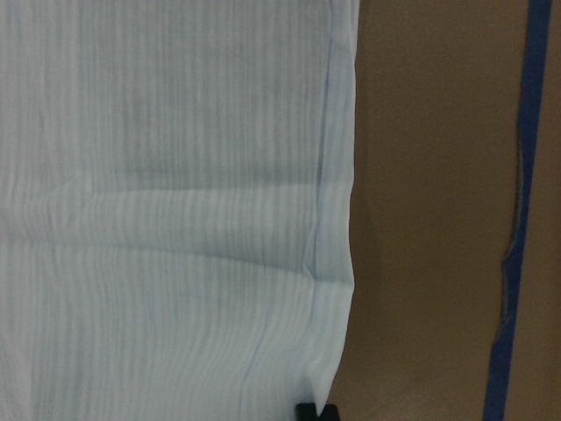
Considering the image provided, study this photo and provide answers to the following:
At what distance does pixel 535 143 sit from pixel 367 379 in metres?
0.135

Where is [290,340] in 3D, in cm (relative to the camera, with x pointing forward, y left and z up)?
(19.1, -0.4, -6.2)

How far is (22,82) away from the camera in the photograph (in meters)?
0.197

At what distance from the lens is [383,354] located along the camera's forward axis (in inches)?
7.75

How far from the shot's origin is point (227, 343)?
0.649 ft

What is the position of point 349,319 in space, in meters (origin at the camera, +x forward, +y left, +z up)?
(0.196, -0.033, -0.053)

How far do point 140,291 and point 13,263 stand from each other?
6.7 cm

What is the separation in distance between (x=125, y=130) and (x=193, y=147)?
0.112ft

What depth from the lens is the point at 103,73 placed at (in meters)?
0.194

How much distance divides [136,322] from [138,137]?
92mm

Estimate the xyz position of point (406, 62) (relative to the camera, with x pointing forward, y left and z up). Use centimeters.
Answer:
(18.5, -5.7, 6.7)

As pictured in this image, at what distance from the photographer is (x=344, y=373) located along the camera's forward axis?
0.199m

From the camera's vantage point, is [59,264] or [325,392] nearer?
[325,392]

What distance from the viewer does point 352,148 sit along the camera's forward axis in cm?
18.8

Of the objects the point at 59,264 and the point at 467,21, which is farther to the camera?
the point at 59,264

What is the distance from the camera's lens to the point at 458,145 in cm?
18.6

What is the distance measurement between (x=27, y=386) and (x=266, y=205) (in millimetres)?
156

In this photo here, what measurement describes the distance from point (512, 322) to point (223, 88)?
0.575 feet

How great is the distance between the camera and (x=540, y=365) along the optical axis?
0.630 ft

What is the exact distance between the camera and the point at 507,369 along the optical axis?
19.3cm
